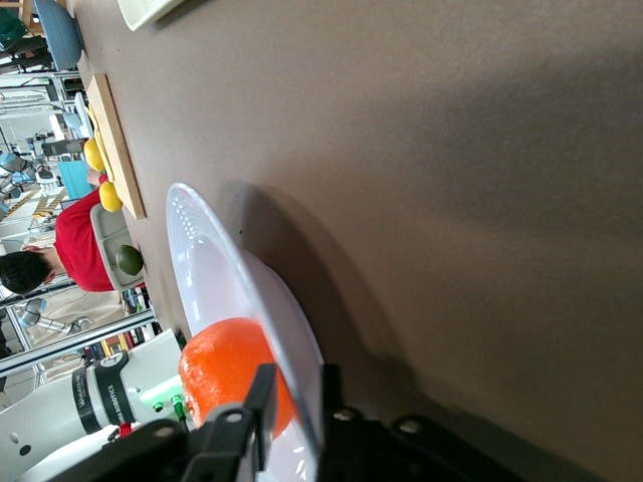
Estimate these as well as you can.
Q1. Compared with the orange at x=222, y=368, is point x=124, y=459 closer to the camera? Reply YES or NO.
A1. YES

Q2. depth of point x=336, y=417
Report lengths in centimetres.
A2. 11.6 centimetres

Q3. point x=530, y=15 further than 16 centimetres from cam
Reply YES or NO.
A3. NO

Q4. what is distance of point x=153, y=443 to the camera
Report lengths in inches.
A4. 4.1 inches

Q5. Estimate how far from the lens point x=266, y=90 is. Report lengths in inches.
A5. 6.6 inches

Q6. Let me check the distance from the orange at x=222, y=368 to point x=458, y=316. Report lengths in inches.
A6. 4.5 inches

